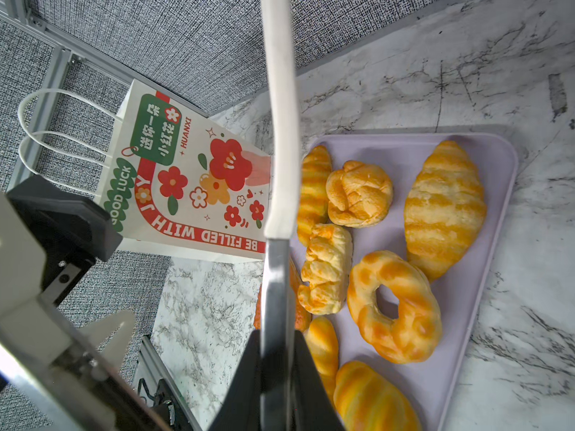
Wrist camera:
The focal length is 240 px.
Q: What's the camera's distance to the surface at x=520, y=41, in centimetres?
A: Approximately 25.5 cm
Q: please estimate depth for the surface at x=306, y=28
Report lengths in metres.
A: Approximately 0.443 m
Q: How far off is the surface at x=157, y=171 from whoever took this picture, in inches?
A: Approximately 13.3 in
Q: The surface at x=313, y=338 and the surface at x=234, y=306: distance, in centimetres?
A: Approximately 22.7 cm
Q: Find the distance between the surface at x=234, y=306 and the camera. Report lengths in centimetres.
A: Approximately 49.6 cm
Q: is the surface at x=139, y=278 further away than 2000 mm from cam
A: No
